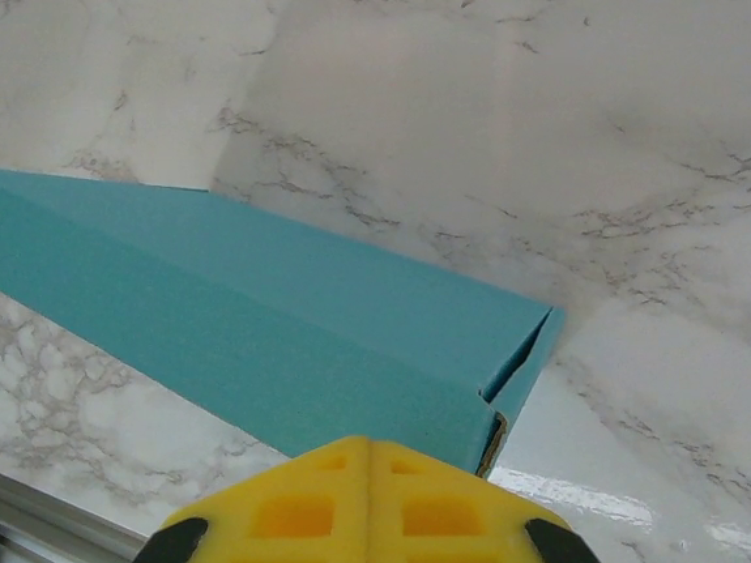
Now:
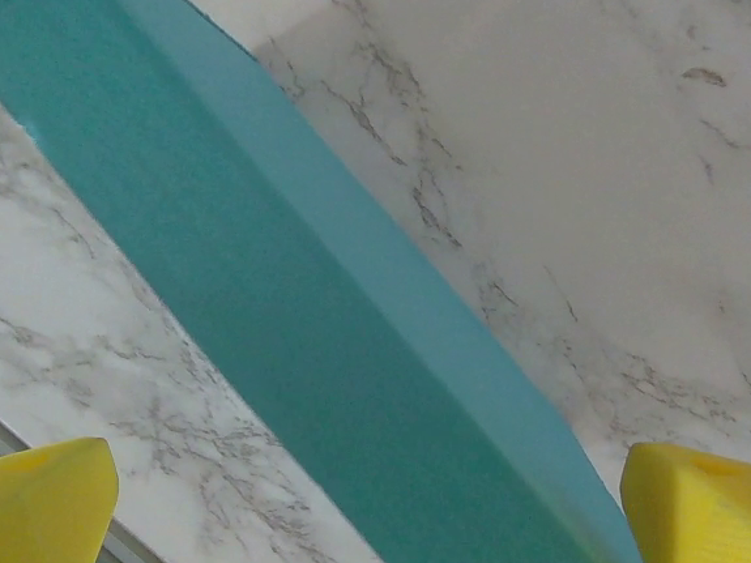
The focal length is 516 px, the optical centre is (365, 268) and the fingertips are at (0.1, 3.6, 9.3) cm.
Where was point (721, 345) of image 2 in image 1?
[645, 156]
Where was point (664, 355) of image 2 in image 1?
[605, 197]
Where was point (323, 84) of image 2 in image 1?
[257, 183]
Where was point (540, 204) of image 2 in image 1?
[431, 156]
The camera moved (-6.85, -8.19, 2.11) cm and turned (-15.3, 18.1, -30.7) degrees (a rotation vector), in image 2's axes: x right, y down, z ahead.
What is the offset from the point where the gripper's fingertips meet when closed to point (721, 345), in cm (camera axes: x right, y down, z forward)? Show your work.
Same point in image 1: (645, 156)
Lens distortion: small
Corrected for the turn = (645, 156) rotated by (15.3, -18.1, 30.7) degrees = (525, 143)
Disparity in y = 143 − 345 = -202 px
Pixels from centre = 143 − 268 = -125 px
Depth = (focal length × move down − pixels from centre × move ahead) ÷ disparity = (516 × (-8.19) − (-125) × 2.11) ÷ (-202) = (-4226.04 − (-263.75)) ÷ (-202) = -3962.29 ÷ (-202) = 19.6 cm
Right of the camera ≈ 13.7 cm
Down from the camera ≈ 3.0 cm
From the fingertips = (right, down, depth) − fingertips = (13.7, 3.0, 19.6) − (0.1, 3.6, 9.3) = (13.6, -0.6, 10.3) cm
Between the fingers? no
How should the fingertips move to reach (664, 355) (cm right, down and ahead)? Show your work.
Same point in image 1: (605, 197)
Lens distortion: small
Corrected for the turn = (605, 197) rotated by (15.3, -18.1, 30.7) degrees = (476, 156)
Disparity in y = 156 − 355 = -199 px
Pixels from centre = 156 − 268 = -112 px
Depth = (focal length × move down − pixels from centre × move ahead) ÷ disparity = (516 × (-8.19) − (-112) × 2.11) ÷ (-199) = (-4226.04 − (-236.32)) ÷ (-199) = -3989.72 ÷ (-199) = 20.0 cm
Right of the camera ≈ 11.7 cm
Down from the camera ≈ 3.5 cm
From the fingertips = (right, down, depth) − fingertips = (11.7, 3.5, 20.0) − (0.1, 3.6, 9.3) = (11.6, -0.1, 10.7) cm
Between the fingers? no
